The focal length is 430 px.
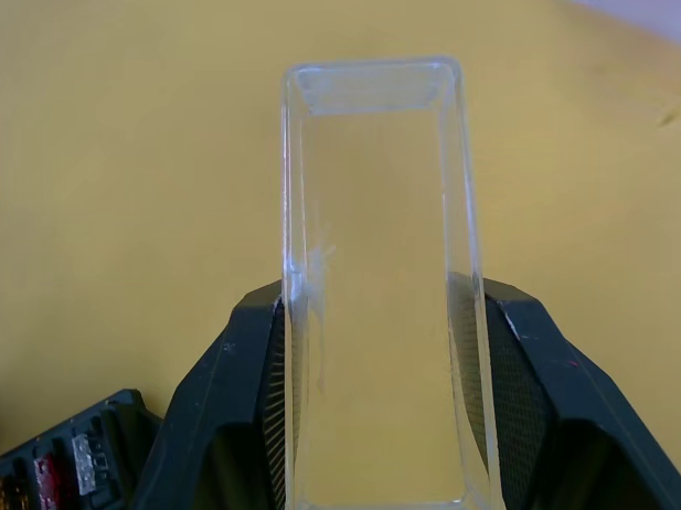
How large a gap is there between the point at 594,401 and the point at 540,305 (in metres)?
0.019

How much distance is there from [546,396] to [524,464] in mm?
13

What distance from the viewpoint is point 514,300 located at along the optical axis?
76 mm

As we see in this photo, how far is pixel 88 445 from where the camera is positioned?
0.154m

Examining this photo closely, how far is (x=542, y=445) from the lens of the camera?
61mm

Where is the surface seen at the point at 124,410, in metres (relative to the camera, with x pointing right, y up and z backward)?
(-0.082, -0.058, -0.161)

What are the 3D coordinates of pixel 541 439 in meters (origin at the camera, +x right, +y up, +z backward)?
(0.029, -0.026, -0.061)

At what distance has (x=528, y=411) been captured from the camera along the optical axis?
6.5 cm

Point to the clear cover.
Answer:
[378, 265]

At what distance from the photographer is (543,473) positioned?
63 mm

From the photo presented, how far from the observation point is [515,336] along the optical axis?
0.069m

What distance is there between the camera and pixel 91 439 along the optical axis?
0.154m

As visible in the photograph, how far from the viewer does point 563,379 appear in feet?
0.206

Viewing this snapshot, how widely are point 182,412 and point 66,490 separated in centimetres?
12.9
